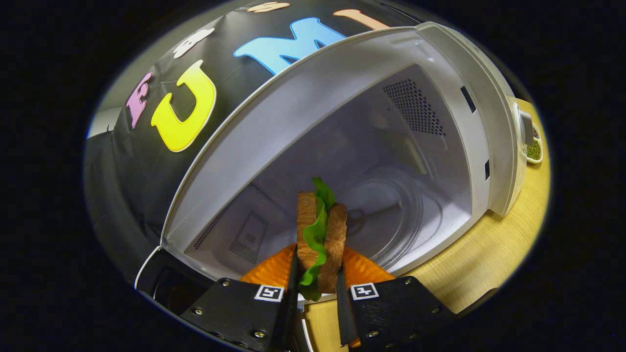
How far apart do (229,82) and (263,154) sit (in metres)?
0.447

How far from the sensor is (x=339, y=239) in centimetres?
11.0

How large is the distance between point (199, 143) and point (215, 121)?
3.55 inches

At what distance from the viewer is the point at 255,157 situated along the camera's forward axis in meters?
0.068

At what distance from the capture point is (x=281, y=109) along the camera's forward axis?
0.194ft

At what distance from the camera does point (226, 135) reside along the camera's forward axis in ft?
0.205

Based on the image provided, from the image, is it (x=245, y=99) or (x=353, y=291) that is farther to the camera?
(x=245, y=99)

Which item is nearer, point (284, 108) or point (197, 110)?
point (284, 108)

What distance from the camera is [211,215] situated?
8.0cm

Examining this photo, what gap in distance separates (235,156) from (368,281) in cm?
10.9

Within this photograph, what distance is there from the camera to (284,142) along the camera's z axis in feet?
0.215

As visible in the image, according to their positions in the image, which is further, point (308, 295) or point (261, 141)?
point (308, 295)

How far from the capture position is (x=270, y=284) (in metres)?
0.070

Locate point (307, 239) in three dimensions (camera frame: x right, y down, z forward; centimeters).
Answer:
(-0.5, 4.7, 10.2)

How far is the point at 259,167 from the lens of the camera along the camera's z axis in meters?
0.070

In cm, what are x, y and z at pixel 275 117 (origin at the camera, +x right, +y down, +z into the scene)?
(-1.7, -3.0, 6.1)

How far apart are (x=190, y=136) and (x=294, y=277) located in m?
0.487
